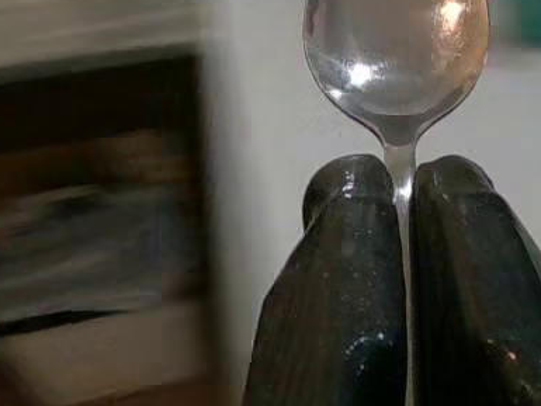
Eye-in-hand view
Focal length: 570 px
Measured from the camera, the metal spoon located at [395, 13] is 0.112 meters away.
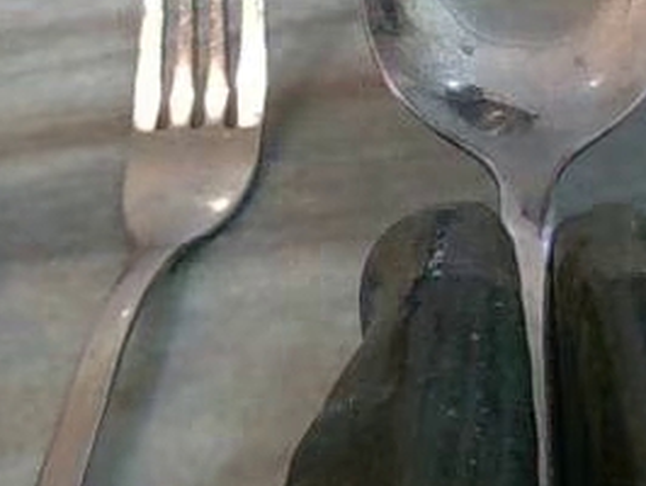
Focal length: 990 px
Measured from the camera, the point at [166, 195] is 0.144 meters away.
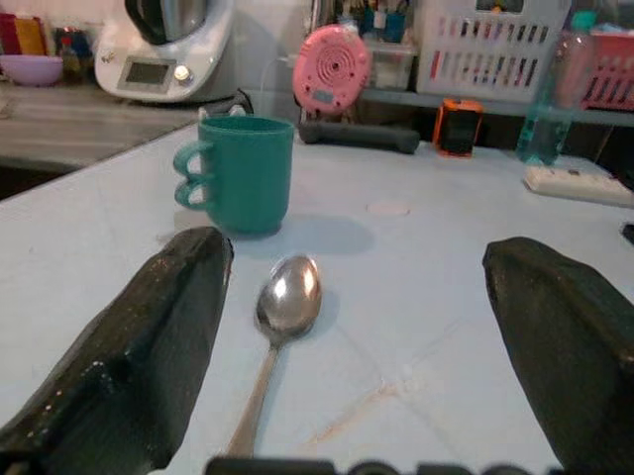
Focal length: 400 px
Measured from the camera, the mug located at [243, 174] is 0.307 meters away.
